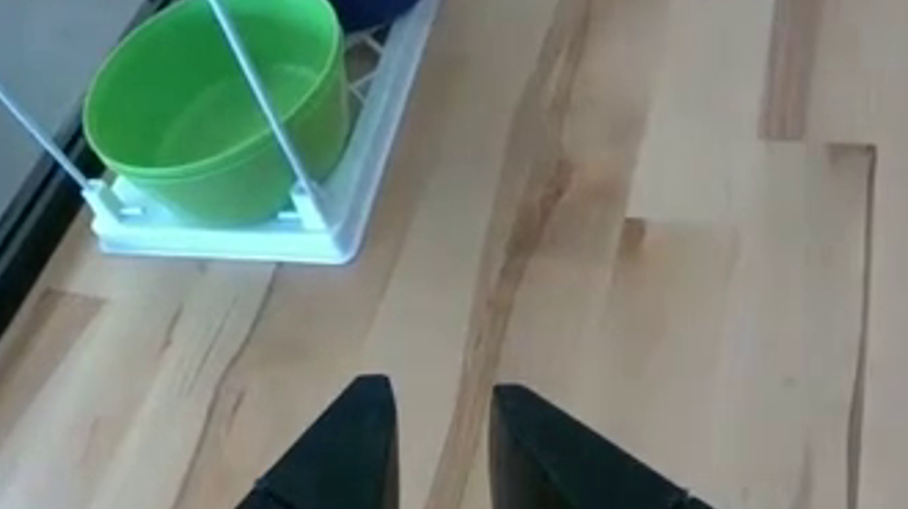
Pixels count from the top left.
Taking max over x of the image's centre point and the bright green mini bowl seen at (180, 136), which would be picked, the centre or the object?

The centre

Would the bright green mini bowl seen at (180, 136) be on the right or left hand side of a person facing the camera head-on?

Right

